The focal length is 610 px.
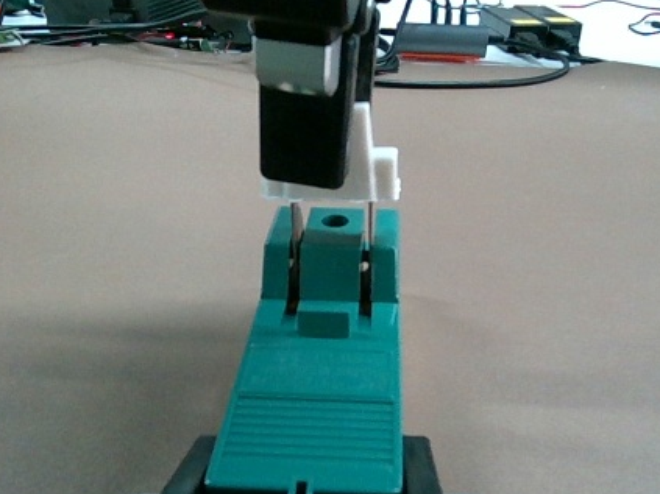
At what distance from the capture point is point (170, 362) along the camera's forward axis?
0.678 ft

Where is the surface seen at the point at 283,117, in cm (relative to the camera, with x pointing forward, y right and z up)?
(15.0, -1.1, 3.1)

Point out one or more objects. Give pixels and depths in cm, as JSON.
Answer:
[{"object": "load switch", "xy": [311, 421], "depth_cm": 14.2}]

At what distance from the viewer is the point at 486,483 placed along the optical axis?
160 mm

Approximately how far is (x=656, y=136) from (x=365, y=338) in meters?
0.334

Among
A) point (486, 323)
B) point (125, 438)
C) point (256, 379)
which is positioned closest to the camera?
point (256, 379)

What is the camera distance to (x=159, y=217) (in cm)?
30.1

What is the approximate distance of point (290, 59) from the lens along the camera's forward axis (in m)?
0.135

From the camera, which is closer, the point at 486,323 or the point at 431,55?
the point at 486,323

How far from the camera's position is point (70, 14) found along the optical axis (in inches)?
27.15

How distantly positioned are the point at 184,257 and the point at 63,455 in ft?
0.361

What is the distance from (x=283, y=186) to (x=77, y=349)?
10.2 centimetres

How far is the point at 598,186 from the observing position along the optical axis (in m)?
0.331

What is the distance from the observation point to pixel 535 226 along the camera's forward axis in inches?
11.44

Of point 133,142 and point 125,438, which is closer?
point 125,438

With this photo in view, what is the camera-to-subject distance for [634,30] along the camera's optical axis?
76.8 cm

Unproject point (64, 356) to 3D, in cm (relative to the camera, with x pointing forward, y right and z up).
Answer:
(21.0, -9.1, -3.8)

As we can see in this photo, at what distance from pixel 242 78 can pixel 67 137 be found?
173mm
